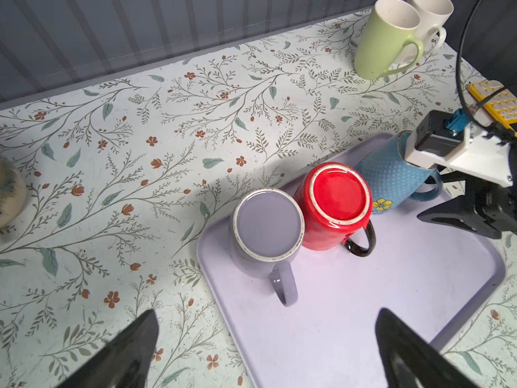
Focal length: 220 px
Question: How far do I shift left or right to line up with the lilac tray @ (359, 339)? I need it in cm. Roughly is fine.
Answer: right: 12 cm

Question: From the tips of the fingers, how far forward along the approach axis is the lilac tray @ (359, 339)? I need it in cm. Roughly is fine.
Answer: 10 cm

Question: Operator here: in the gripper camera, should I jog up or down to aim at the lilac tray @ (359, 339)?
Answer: down

